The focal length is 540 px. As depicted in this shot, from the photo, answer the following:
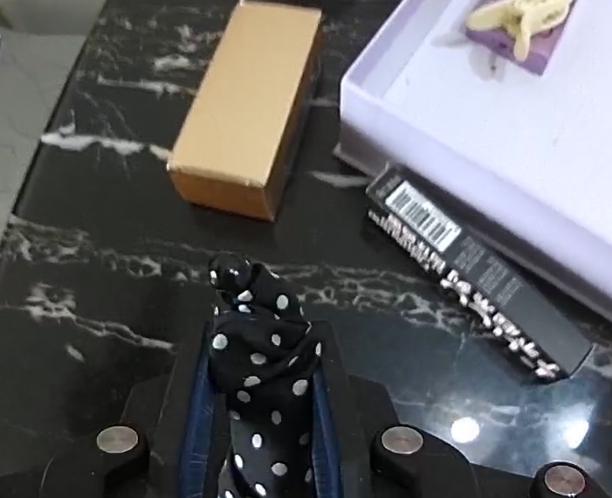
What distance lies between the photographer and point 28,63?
2.127 ft

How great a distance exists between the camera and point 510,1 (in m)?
0.242

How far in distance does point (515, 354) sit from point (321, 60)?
0.590ft

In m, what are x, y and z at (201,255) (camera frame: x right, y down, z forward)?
(-0.048, 0.003, 0.243)

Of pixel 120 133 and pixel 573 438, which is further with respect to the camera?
pixel 120 133

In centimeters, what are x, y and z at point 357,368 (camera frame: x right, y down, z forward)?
(2.2, 5.0, 22.4)

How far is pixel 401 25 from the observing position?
0.231m

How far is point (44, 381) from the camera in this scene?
0.225 metres

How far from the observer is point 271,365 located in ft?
0.351

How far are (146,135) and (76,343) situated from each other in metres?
0.113

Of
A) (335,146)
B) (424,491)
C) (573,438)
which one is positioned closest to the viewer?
(424,491)

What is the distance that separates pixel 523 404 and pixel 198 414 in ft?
0.555

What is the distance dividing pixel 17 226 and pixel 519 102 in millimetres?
272

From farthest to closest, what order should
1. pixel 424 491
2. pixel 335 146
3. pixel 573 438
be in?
pixel 335 146 → pixel 573 438 → pixel 424 491

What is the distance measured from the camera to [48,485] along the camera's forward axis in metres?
0.067

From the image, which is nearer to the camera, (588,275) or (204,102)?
(588,275)

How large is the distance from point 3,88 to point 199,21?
0.497 m

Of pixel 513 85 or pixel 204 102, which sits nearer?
pixel 204 102

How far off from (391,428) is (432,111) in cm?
20.6

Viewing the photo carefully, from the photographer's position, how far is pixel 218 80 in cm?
23.3

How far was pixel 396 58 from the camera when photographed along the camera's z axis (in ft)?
0.823

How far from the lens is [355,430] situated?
0.289 ft

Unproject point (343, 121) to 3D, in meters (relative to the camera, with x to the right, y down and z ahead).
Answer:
(0.017, -0.055, 0.231)
